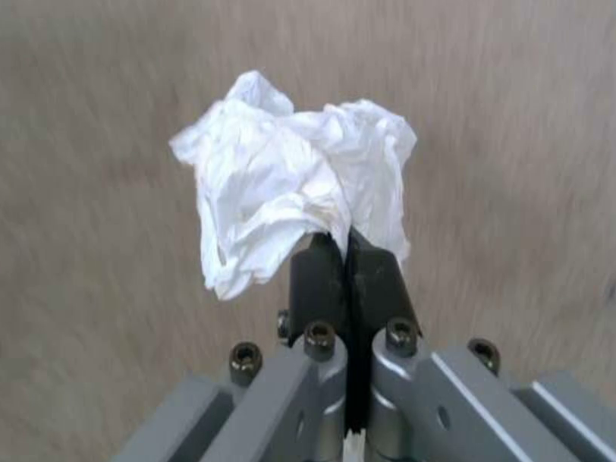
**Answer this for the image: the surface at 547,224 closer to the camera than the surface at 177,29? (yes/no)**
yes

**Please compare the surface at 473,234 and the surface at 463,108 and say which is nearer to the camera.**
the surface at 473,234

**Find the distance between the surface at 437,86 and the surface at 473,234.**
approximately 10.3 centimeters

**what depth is the surface at 493,120 at**
approximately 29.1 centimeters

**Estimate how far the surface at 463,108 lies from the surface at 493,120 in the physical scene.**
approximately 2.4 centimeters

**the depth at the surface at 212,300?**
approximately 23.8 centimeters

